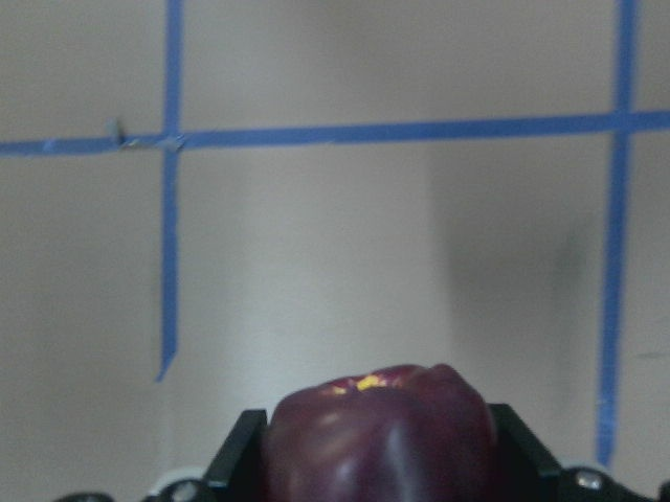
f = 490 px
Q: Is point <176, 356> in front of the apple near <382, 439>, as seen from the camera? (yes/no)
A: No
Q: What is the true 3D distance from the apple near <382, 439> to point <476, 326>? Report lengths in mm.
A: The distance is about 149 mm.
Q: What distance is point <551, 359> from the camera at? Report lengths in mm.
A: I'd estimate 256 mm.
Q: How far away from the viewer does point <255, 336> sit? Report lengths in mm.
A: I'd estimate 278 mm.
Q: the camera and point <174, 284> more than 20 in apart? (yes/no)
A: No
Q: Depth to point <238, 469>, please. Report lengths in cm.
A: It's 11.7 cm away.
